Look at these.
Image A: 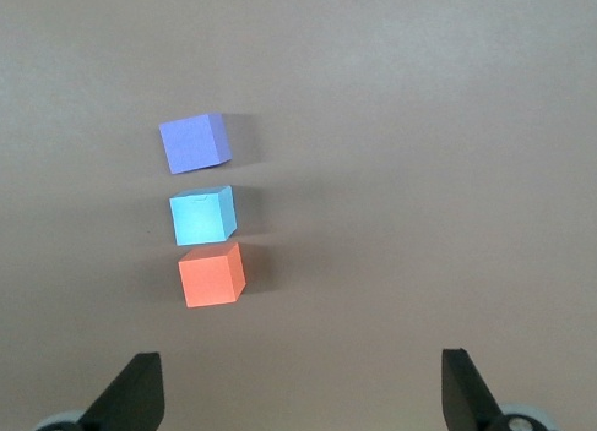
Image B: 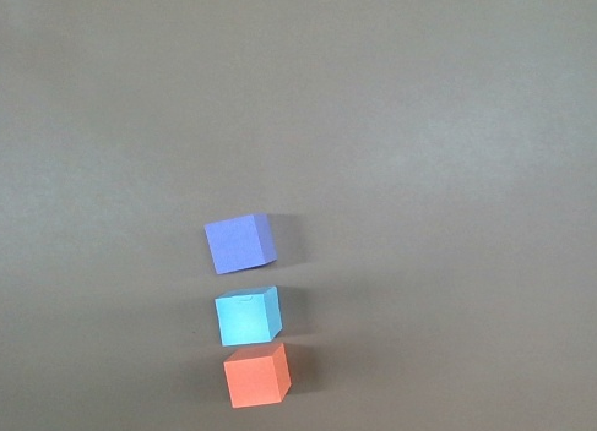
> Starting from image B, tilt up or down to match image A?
Down
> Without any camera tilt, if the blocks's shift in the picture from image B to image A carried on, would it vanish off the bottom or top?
Top
